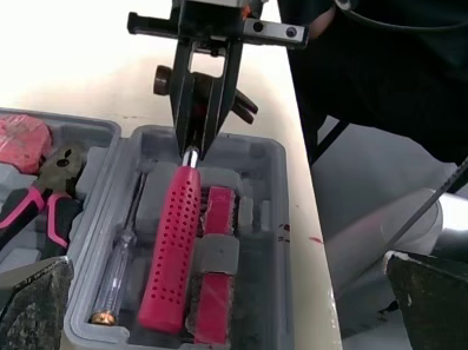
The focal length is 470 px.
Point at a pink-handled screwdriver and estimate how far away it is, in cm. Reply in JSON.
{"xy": [160, 311], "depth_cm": 22.8}
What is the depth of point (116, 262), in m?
0.26
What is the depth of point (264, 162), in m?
0.33
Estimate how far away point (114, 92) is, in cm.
41.0
